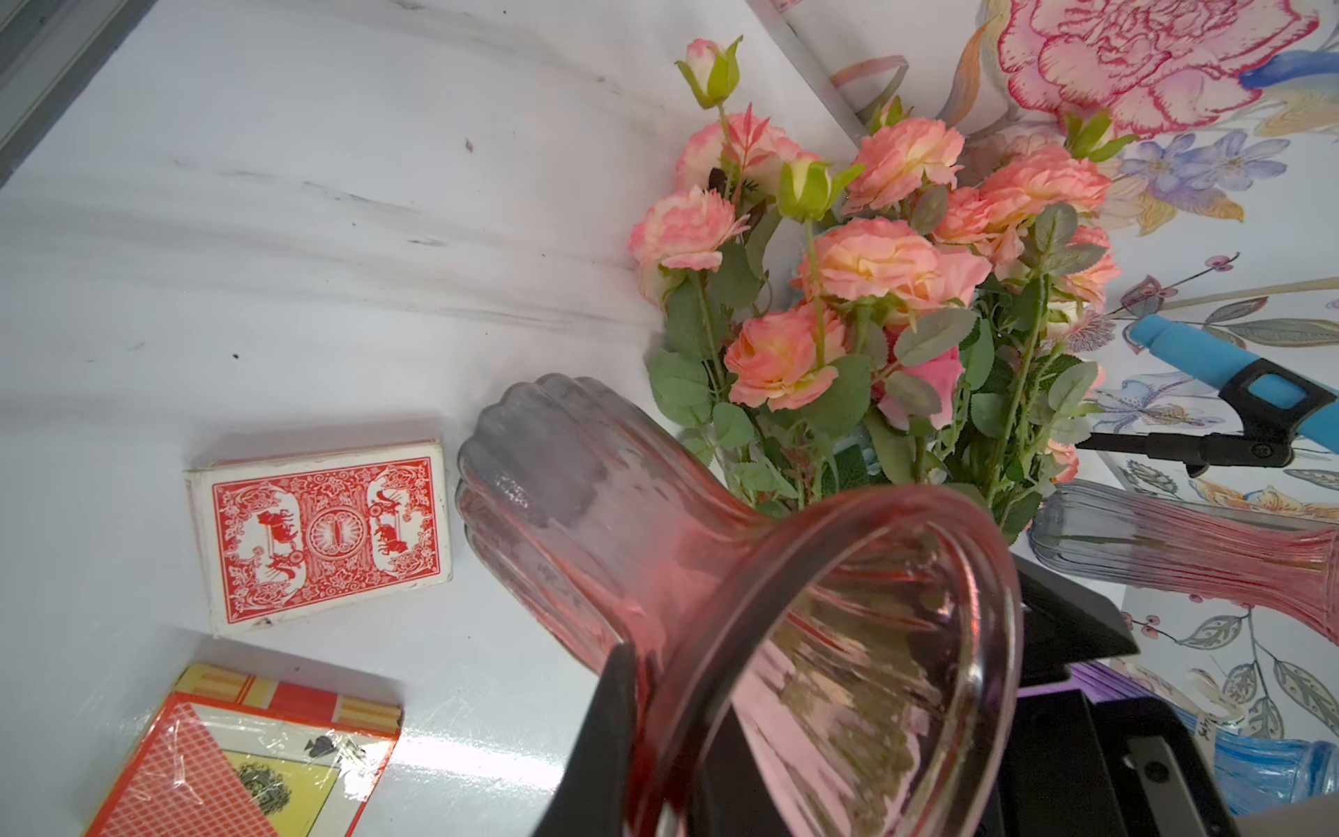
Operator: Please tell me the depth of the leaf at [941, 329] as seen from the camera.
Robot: 23.1 centimetres
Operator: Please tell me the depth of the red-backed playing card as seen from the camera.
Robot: 20.7 centimetres
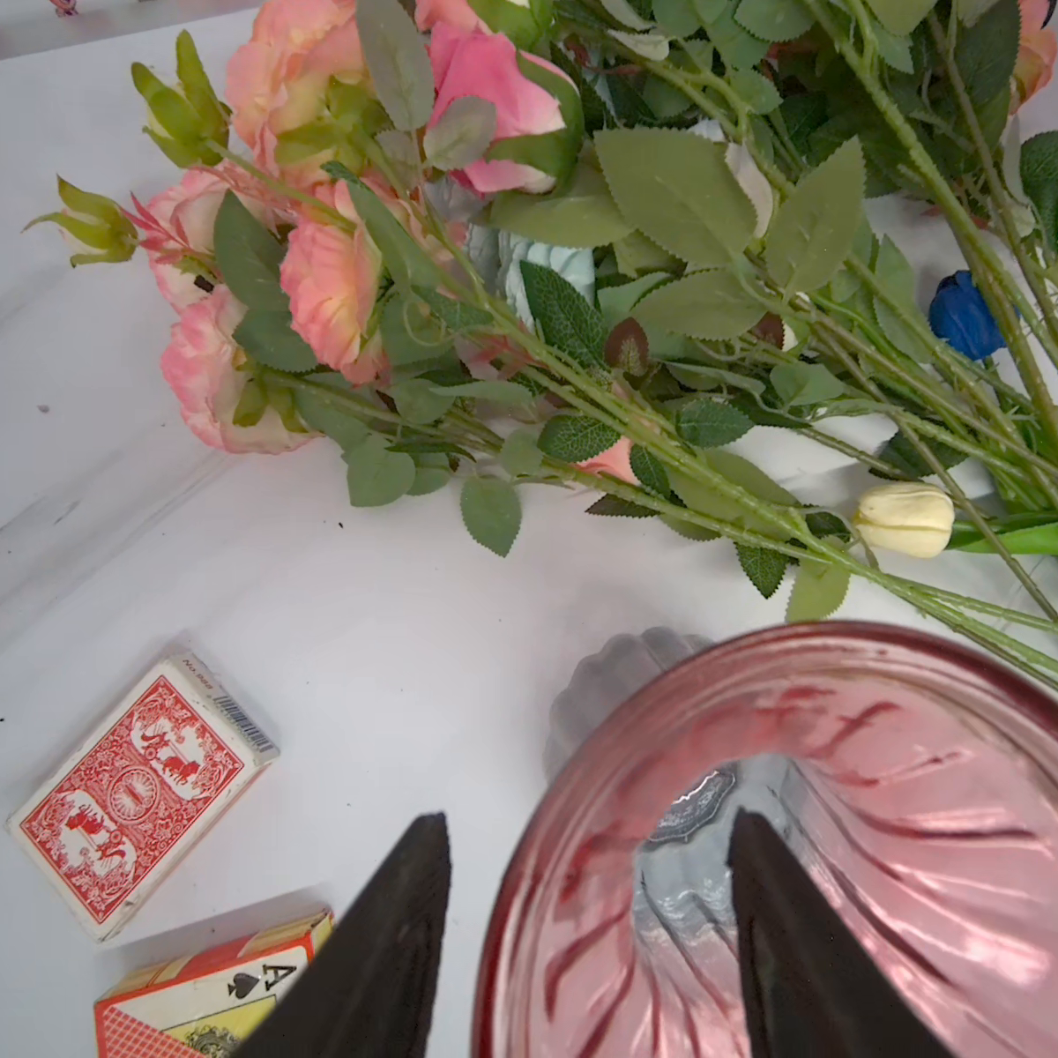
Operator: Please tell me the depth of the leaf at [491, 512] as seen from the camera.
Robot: 28.7 centimetres
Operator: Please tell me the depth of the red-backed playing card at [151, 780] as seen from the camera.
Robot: 25.8 centimetres
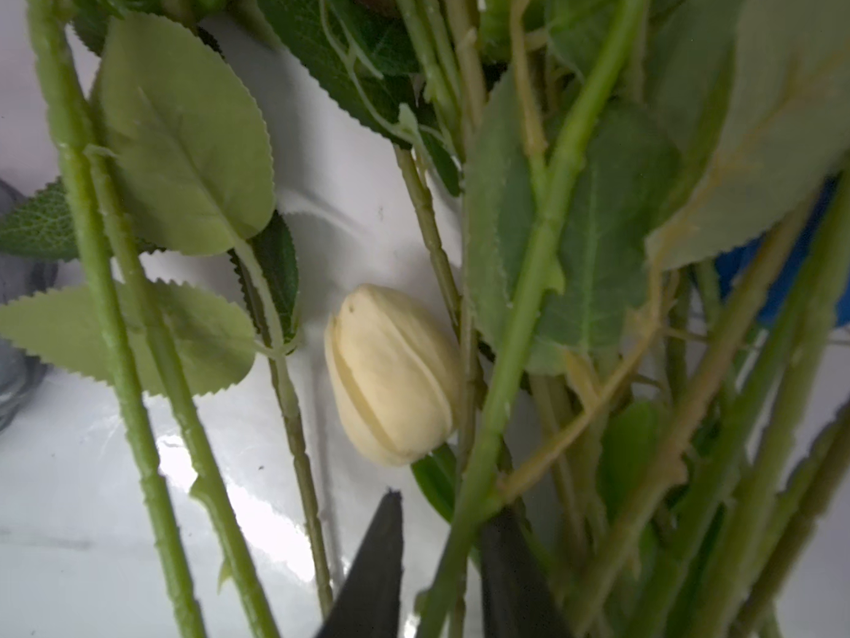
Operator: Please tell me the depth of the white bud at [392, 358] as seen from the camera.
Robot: 9.5 centimetres
